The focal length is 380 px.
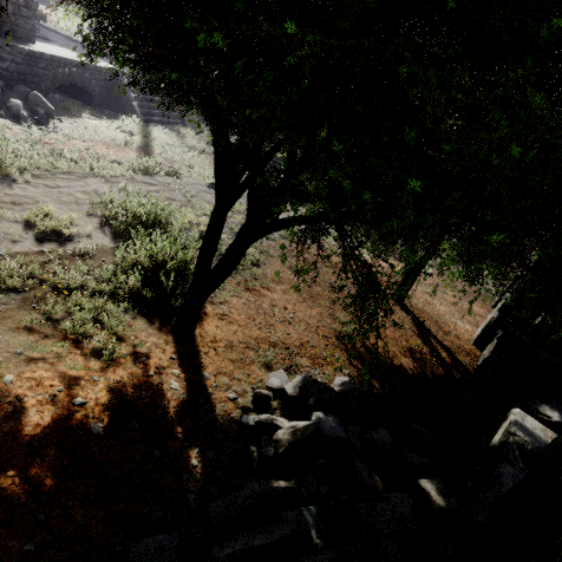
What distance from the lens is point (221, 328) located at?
20.5 ft

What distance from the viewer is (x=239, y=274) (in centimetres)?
826

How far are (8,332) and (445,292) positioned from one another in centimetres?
1293

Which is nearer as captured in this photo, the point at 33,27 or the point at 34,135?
the point at 34,135

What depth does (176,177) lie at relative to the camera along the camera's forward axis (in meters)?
12.4

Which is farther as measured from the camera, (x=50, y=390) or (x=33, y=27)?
(x=33, y=27)

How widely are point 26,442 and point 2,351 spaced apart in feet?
4.25

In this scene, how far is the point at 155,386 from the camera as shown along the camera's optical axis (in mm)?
4557

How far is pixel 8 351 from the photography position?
414cm

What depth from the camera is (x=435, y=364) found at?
27.2ft

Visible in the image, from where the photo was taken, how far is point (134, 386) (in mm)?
4416

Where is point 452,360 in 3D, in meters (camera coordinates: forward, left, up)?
(8.87, -3.93, -1.85)

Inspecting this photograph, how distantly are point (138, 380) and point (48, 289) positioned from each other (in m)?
2.08

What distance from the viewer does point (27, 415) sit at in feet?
11.7

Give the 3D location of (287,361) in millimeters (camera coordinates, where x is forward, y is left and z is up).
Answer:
(6118, -97, -1329)

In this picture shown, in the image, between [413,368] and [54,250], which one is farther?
[413,368]

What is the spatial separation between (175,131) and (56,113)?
5747 millimetres

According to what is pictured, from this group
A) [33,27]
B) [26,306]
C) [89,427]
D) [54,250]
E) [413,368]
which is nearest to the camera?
[89,427]

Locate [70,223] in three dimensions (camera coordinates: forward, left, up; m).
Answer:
(6.88, 3.94, 1.06)

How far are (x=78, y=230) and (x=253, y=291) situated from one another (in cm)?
353

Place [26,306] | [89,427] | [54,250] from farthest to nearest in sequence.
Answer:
[54,250]
[26,306]
[89,427]

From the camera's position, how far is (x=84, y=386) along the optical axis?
4.15 metres

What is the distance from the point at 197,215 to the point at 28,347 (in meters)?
6.42
